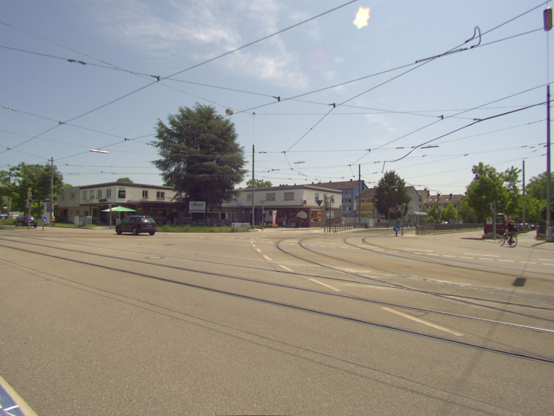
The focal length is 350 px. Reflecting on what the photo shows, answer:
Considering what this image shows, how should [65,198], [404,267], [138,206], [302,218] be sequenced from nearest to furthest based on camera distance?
[404,267] < [138,206] < [302,218] < [65,198]

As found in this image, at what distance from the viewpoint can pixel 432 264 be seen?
1253 centimetres

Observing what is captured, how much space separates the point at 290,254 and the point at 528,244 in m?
21.2

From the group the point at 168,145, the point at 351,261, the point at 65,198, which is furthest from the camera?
the point at 65,198

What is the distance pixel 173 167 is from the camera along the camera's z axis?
50584 mm

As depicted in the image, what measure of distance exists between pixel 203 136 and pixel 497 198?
3567 centimetres

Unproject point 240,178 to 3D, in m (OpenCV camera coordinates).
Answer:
(-5.98, -4.72, 55.58)

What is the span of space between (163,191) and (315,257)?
174ft

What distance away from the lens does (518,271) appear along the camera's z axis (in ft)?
36.7

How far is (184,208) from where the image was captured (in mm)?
54680

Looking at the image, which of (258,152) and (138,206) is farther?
(138,206)

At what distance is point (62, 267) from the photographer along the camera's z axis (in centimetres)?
938

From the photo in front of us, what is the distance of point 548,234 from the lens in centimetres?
3294

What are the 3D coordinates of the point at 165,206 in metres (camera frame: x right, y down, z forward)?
(-18.67, -0.20, 56.87)

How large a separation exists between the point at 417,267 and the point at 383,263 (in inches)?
52.0

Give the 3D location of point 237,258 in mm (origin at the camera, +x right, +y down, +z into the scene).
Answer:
(-1529, 1834, 13015)

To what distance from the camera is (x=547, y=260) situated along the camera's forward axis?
1557cm

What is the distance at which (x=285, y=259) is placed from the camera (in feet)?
42.9

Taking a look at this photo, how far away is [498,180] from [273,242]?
2582 cm

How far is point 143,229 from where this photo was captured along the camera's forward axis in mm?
27183

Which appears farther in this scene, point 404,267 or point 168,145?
point 168,145

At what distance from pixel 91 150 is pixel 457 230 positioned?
170 ft

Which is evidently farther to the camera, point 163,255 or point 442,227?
point 442,227
